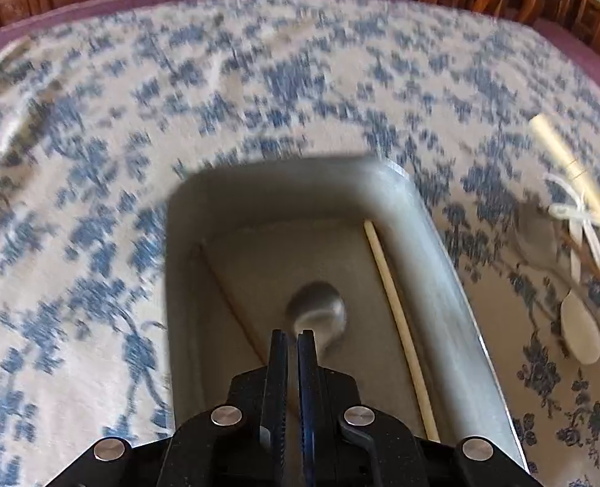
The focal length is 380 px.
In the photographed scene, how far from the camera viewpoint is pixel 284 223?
22.4 centimetres

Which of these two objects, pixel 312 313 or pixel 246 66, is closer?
pixel 312 313

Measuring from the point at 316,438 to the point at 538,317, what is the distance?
195 millimetres

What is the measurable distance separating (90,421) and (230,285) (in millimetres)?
106

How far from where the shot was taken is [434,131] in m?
0.304

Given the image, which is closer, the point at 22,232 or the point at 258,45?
the point at 22,232

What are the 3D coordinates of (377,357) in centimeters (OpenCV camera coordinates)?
(3.9, 5.8, 18.4)

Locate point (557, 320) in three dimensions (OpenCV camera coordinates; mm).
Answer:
(169, 50, 202)

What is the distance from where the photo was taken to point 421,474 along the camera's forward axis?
0.060 m

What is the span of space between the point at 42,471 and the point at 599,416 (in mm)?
318

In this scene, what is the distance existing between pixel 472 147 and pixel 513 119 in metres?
0.098

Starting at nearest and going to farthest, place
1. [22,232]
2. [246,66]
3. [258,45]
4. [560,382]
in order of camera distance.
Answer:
[560,382], [22,232], [246,66], [258,45]

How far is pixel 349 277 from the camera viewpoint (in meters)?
0.210

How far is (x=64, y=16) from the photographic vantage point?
2.568 feet

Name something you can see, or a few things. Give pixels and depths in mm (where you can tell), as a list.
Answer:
- metal tray (456, 272)
- metal spoon (316, 309): 197 mm
- pale chopstick (401, 322): 192 mm

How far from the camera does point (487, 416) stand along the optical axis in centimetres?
13.0

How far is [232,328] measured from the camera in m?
0.188

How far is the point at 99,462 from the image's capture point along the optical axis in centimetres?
6.1
